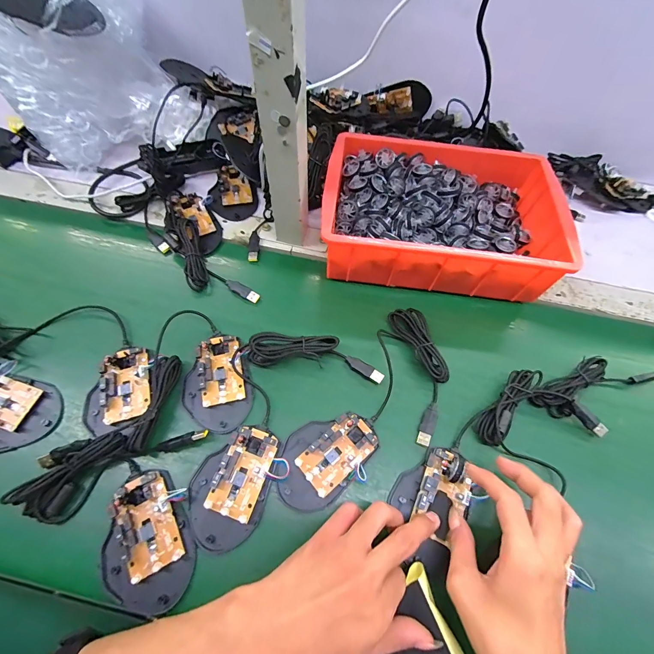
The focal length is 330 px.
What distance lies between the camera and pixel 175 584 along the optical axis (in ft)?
0.914

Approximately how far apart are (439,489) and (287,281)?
30.0 cm

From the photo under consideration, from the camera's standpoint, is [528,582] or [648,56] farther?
[648,56]

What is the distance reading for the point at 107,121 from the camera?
0.485 meters

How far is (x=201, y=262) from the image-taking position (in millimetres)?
425

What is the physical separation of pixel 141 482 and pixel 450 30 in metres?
0.678

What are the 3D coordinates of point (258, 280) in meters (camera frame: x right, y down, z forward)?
(-0.091, -0.062, 0.432)

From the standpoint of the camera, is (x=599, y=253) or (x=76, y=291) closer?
(x=76, y=291)

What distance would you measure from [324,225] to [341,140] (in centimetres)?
16.2

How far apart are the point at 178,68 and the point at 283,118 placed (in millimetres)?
338

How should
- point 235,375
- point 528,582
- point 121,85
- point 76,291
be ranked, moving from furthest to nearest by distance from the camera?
point 121,85, point 76,291, point 235,375, point 528,582

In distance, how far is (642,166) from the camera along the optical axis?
0.551m

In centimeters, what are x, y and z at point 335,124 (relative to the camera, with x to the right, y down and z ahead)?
(1.3, -30.6, 49.2)

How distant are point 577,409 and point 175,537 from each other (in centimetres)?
41.9

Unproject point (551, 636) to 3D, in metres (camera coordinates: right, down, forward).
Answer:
(0.151, 0.207, 0.218)

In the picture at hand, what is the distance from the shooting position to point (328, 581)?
235 mm

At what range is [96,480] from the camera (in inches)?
12.38

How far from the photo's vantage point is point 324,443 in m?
0.327

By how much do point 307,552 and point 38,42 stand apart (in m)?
0.636

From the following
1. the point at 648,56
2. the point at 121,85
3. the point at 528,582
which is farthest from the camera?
the point at 648,56

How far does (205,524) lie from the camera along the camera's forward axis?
0.986 feet

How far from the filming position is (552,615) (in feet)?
0.726
